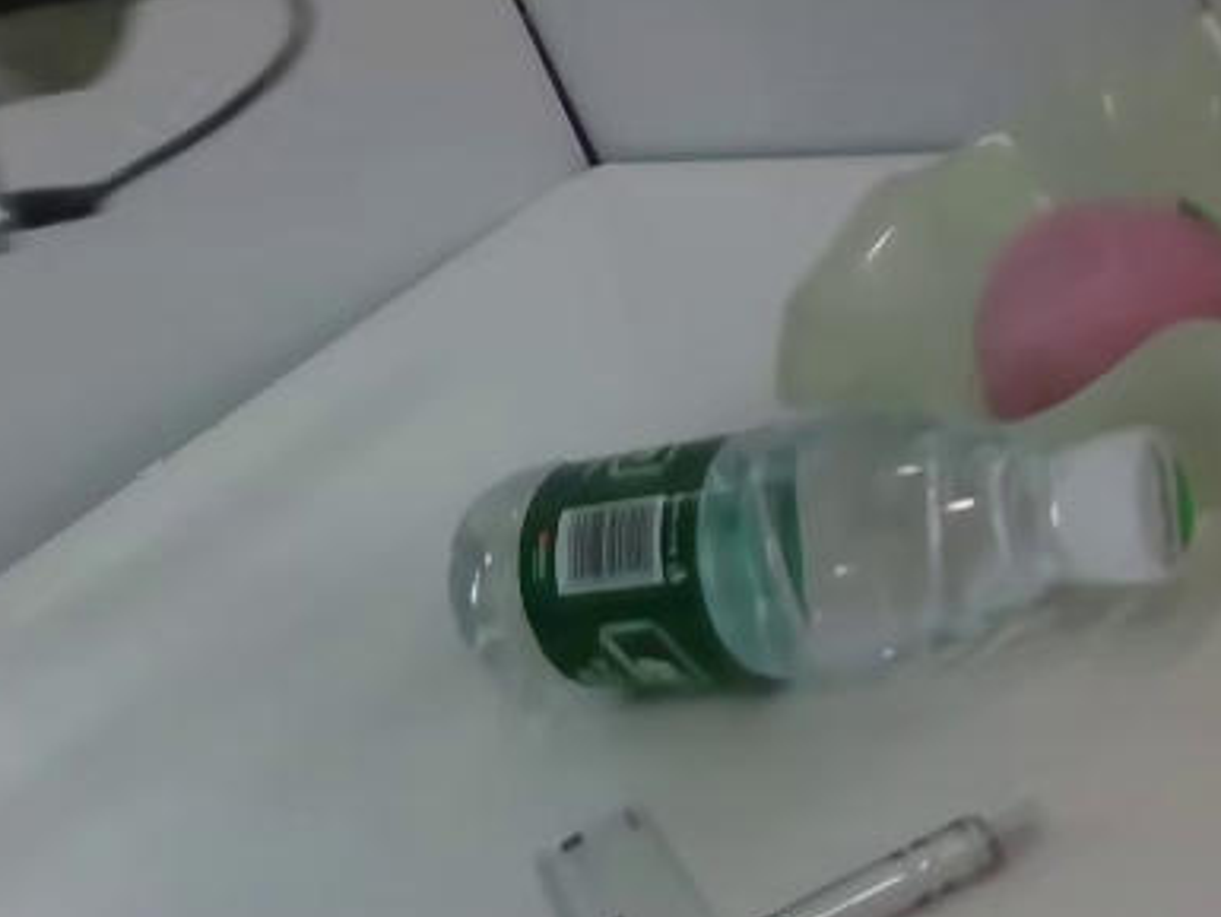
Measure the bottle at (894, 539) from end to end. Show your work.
Actual span ≈ 18.0 cm
Endpoints: (456, 607), (1186, 494)
Apparent span = √((1186 - 456)² + (607 - 494)²) = 739 px
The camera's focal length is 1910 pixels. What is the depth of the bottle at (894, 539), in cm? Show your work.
Distance = focal length × actual span / apparent span = 1910 × 18.0 / 739 = 46.5 cm
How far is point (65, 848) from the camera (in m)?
0.594
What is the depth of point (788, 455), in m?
0.444
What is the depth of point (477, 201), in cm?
93.5
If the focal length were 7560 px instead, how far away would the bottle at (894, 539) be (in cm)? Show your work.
Distance = focal length × actual span / apparent span = 7560 × 18.0 / 739 = 184.1 cm
